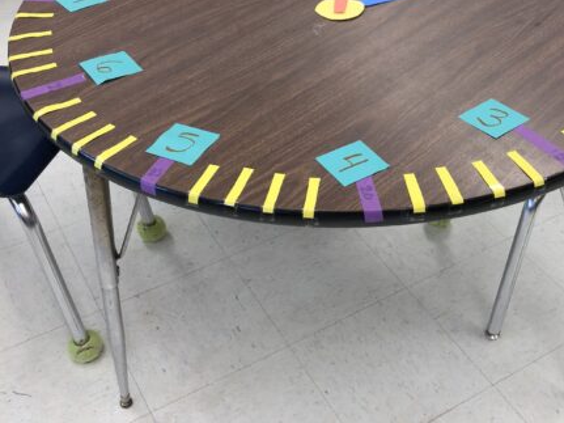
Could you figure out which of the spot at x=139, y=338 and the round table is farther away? spot at x=139, y=338
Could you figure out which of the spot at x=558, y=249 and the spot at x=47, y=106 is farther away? spot at x=558, y=249
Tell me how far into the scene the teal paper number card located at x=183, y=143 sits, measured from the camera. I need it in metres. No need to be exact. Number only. 1.6
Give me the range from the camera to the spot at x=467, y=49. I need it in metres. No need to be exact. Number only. 1.9
